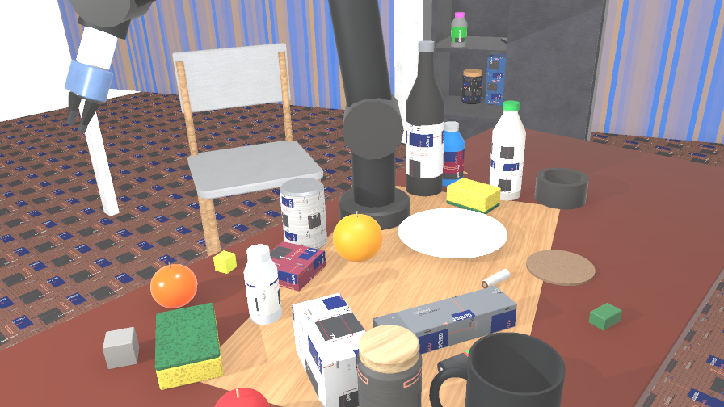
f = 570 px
### Does the can at column 304, row 212 sit beyond the 130 centimetres mark from the camera? Yes or no?
No.

### Does the sponge at column 187, row 346 sit beyond the 50 centimetres mark from the camera? Yes or no?
Yes.

### Does the coaster at column 560, row 267 sit beyond the 36 centimetres mark from the camera? Yes or no?
Yes.

### Does the surface at column 604, row 225 sit beyond the 200 centimetres mark from the camera? Yes or no?
No.

